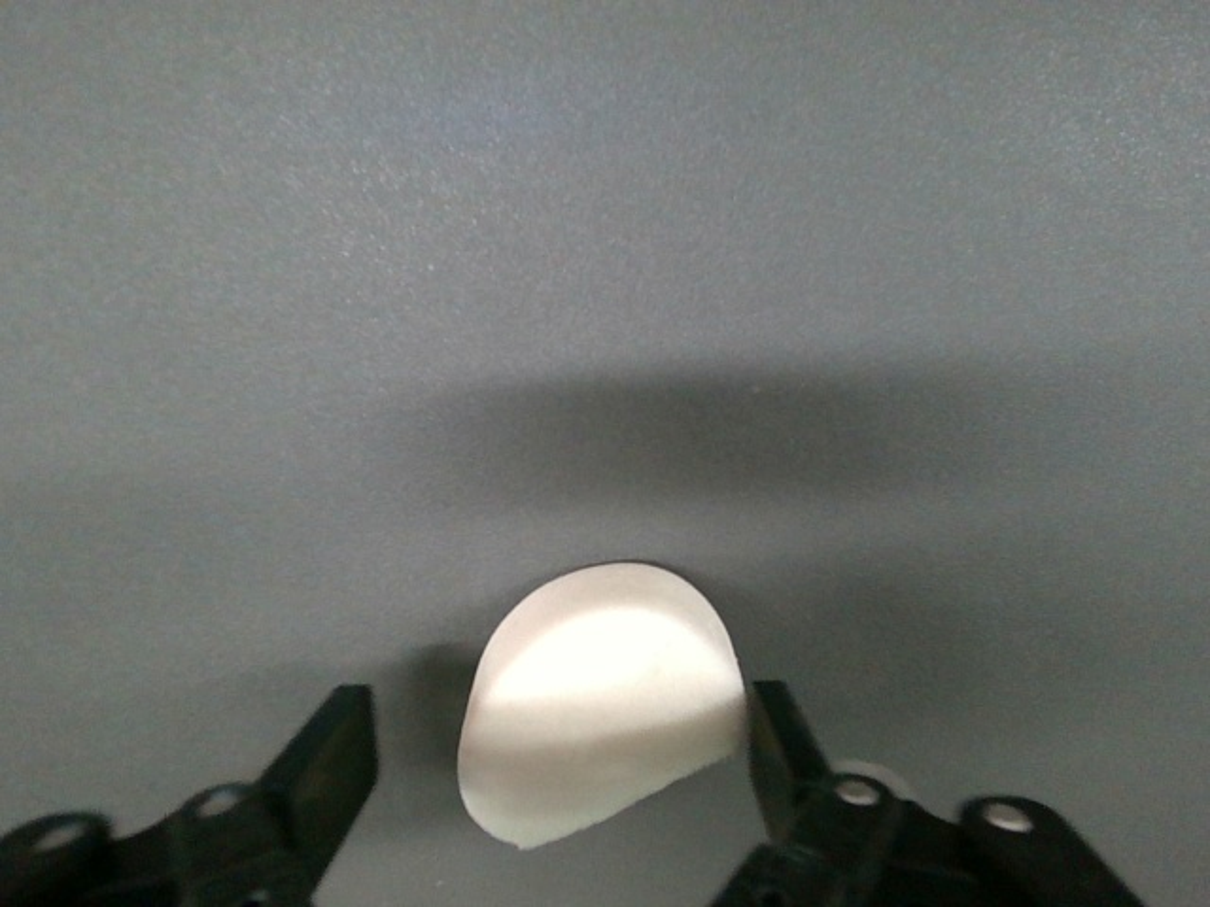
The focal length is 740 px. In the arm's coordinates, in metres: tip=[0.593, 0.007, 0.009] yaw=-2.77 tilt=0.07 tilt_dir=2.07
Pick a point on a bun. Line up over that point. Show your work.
Bun: at (596, 701)
Where the gripper would land: (564, 738)
Error right in the image ≈ 0.008 m
Error up in the image ≈ 0.020 m
Image right, in the arm's axes = (cos(yaw), sin(yaw)) = (cos(-2.77), sin(-2.77)) = (-0.932, -0.363)
Image up, in the arm's axes = (-sin(yaw), cos(yaw)) = (0.363, -0.932)
Move = error right * image right + error up * image up = 0.008 * (-0.932, -0.363) + 0.020 * (0.363, -0.932) = (0.000, -0.022) m
Target = tip + move = (0.593, 0.007) + (0.000, -0.022) = (0.593, -0.015) m
Distance to move = sqrt(0.000^2 + (-0.022)^2) = 0.022 m
Lined up already (within 0.02 m)? 0.022 >= 0.02, so no
